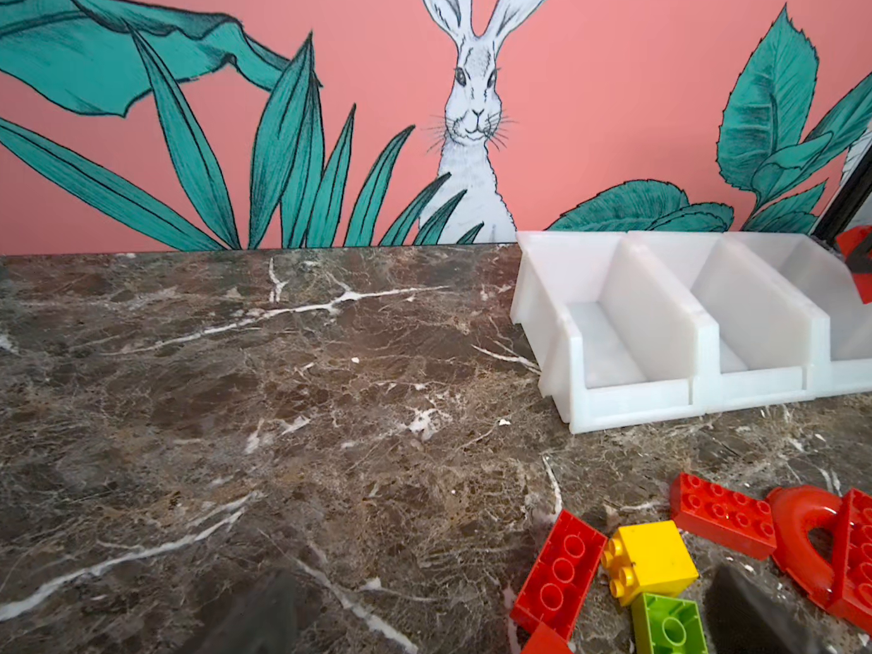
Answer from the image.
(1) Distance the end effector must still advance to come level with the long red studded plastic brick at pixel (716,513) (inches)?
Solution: 6.0
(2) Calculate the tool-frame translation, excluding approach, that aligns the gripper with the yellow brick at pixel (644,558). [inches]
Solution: 3.4 to the right / 5.1 down
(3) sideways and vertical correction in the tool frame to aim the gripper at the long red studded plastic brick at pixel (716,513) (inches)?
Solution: 6.0 to the right / 5.6 down
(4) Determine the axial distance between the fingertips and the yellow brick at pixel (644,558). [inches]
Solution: 4.3
